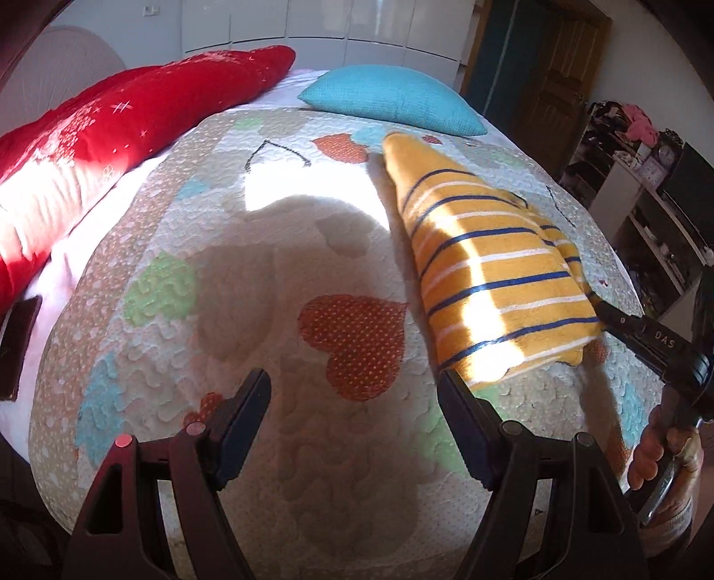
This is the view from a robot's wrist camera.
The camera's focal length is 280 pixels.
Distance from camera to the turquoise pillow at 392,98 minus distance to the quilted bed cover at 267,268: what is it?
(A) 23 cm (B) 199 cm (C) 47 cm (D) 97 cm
A
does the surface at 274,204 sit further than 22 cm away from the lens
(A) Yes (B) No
A
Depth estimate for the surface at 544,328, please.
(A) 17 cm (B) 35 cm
A
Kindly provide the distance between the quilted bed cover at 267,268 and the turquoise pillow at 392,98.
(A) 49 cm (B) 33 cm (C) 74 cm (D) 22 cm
A
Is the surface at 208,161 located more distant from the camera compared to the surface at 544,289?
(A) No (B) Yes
B
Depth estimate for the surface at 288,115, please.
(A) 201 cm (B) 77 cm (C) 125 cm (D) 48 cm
D
